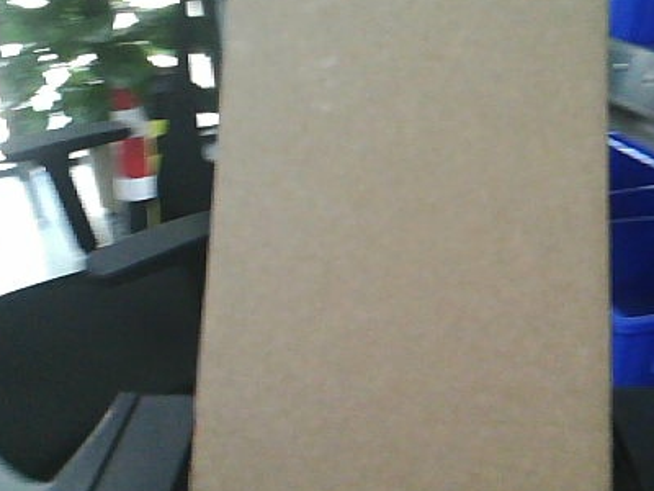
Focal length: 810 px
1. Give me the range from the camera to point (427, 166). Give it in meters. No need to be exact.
In this image, the depth of point (427, 166) is roughly 0.09 meters.
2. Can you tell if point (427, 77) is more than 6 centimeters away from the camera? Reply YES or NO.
YES
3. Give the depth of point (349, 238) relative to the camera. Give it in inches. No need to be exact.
Point (349, 238) has a depth from the camera of 3 inches.
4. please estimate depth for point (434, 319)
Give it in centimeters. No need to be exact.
The camera is separated from point (434, 319) by 9 centimeters.
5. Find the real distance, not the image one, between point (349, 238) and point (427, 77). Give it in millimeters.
The distance separating point (349, 238) and point (427, 77) is roughly 21 millimeters.
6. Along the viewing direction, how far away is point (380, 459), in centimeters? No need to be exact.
Point (380, 459) has a depth from the camera of 9 centimeters.
